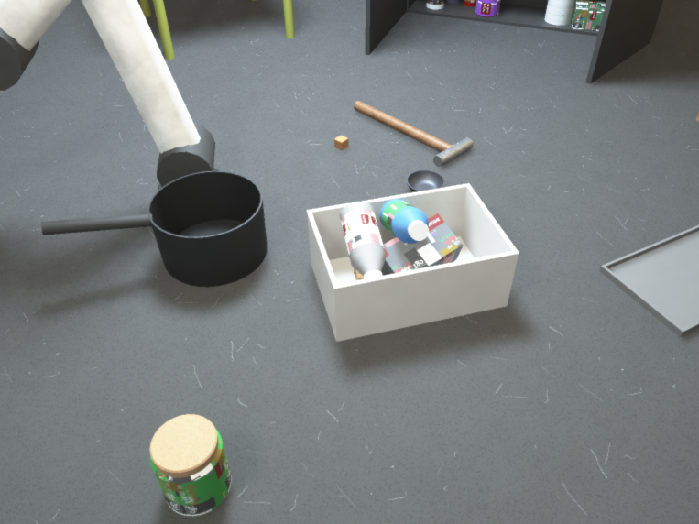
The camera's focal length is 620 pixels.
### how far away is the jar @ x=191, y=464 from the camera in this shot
71.9 cm

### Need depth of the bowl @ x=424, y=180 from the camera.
132.6 cm

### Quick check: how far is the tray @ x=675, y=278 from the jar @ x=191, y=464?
87.7 cm

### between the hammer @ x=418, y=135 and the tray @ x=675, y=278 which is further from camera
The hammer

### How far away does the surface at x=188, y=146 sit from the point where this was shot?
118.2 cm

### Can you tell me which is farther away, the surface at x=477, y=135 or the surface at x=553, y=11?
The surface at x=553, y=11

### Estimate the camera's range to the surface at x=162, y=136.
116.1 cm

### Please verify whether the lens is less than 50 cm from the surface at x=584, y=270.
No

